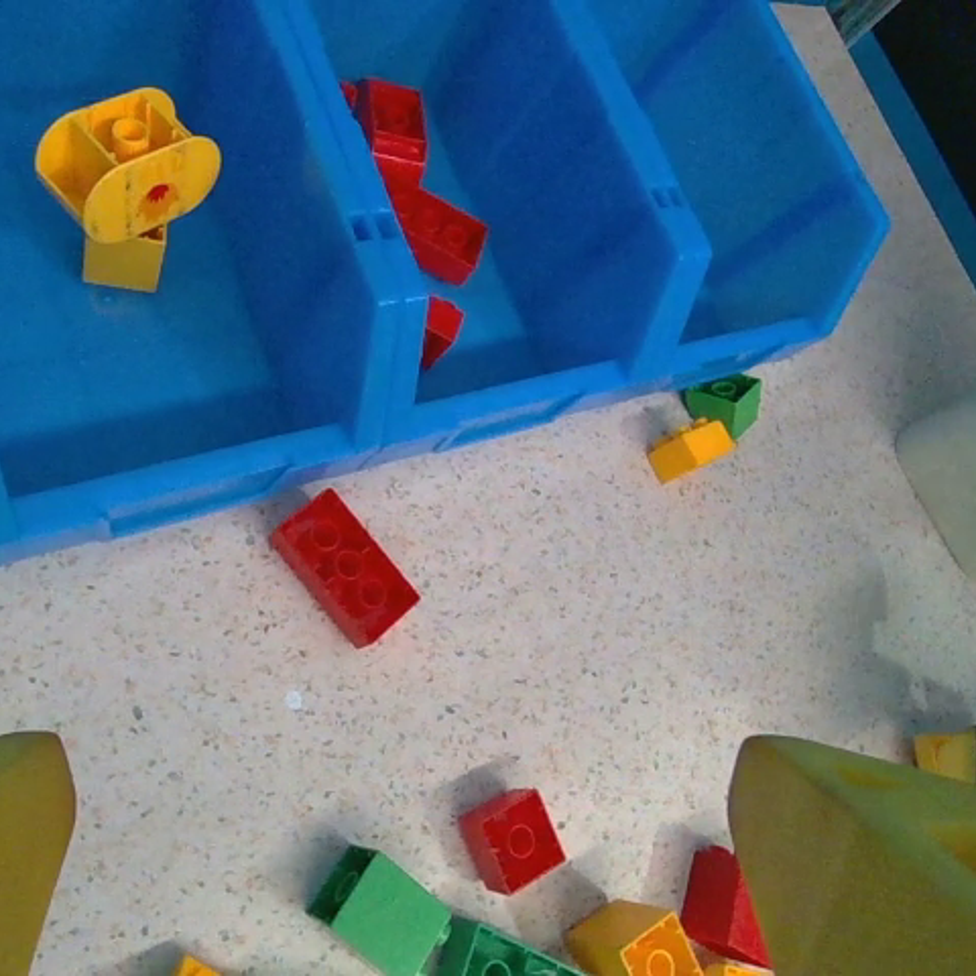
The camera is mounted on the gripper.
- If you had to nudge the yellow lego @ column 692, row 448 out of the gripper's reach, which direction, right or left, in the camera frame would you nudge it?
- right
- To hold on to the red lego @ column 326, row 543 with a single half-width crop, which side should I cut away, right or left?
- right
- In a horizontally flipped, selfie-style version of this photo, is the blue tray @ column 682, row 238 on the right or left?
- left
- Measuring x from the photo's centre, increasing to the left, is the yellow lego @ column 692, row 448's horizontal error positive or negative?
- negative
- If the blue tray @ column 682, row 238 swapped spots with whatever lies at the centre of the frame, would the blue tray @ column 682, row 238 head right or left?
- left
